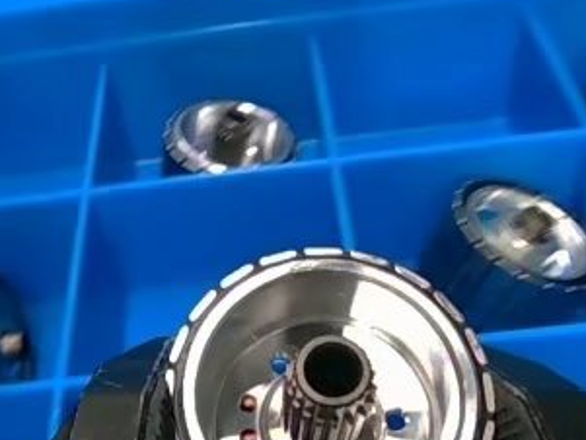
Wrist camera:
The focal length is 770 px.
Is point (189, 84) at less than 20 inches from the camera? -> yes
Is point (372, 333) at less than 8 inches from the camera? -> yes
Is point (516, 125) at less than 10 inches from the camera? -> yes
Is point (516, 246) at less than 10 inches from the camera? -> yes
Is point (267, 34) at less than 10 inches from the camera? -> yes
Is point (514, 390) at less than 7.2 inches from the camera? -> yes
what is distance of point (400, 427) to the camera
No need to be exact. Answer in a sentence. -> It's roughly 3 inches from the lens.
